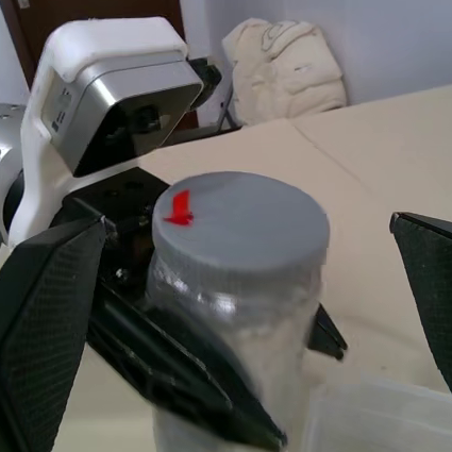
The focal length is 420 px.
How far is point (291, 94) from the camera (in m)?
1.078
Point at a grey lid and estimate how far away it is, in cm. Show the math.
Position in the image: (256, 228)
Opposite edges: (153, 225), (328, 225)
Span in pixels = 328 − 153 = 175 px
True span ≈ 4.3 cm
Distance = focal length × true span ÷ span in pixels = 420 × 4.3 ÷ 175 = 10.3 cm
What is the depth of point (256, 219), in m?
0.104
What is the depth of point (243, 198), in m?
0.113
